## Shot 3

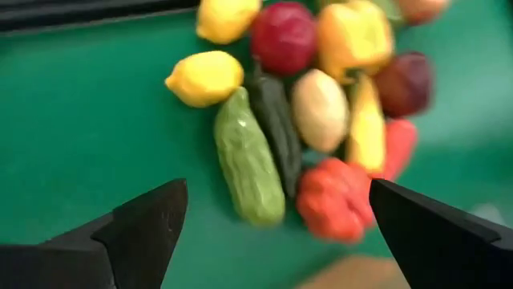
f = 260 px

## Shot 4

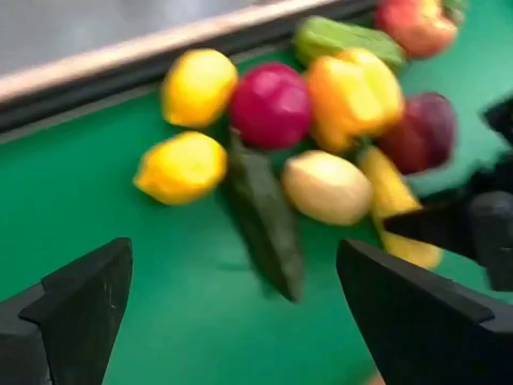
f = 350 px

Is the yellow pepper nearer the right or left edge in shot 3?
Right

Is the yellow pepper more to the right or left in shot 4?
Right

